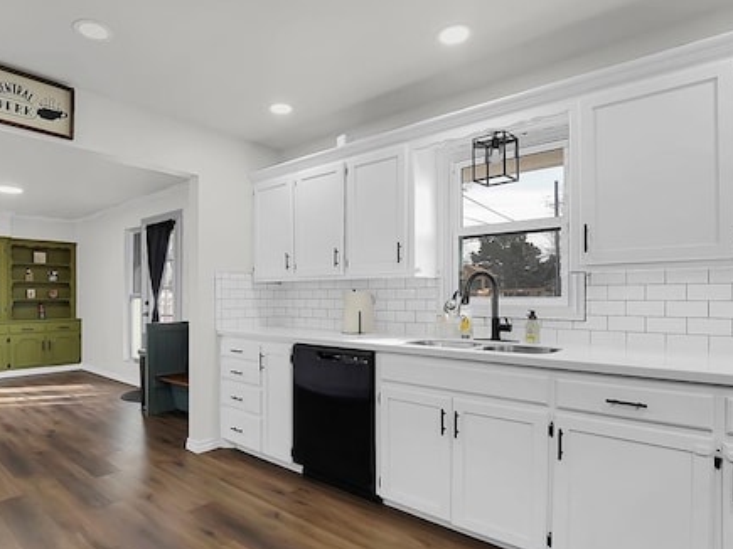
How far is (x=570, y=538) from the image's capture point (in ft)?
6.89

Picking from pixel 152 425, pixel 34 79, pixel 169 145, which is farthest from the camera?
pixel 152 425

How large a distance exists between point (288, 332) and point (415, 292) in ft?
3.10

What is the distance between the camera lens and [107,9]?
2173 millimetres

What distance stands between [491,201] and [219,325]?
2220 mm

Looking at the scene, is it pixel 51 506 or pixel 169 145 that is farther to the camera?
pixel 169 145

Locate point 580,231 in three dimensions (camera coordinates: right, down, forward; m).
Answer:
(1.02, -0.20, 2.51)

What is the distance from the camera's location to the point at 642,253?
7.69 ft

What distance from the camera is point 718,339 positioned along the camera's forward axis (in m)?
2.42

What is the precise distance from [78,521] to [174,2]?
267 centimetres

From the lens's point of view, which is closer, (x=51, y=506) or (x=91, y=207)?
(x=51, y=506)

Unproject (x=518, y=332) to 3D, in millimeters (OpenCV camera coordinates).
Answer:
(882, 353, 2988)

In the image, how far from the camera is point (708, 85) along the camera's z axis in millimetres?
2234

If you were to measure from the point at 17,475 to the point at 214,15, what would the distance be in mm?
3140

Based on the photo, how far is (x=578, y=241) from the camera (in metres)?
2.51

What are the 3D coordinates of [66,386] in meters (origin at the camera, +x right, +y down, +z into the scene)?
(-4.01, 1.50, 5.99)

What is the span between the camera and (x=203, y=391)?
3.66m

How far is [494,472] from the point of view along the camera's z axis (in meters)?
2.31

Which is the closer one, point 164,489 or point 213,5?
point 213,5

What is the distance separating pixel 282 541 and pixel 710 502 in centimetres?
178

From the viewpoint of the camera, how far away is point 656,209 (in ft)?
7.63

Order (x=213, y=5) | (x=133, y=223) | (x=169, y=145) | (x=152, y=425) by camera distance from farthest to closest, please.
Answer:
(x=133, y=223) → (x=152, y=425) → (x=169, y=145) → (x=213, y=5)

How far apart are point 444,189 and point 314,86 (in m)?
1.08
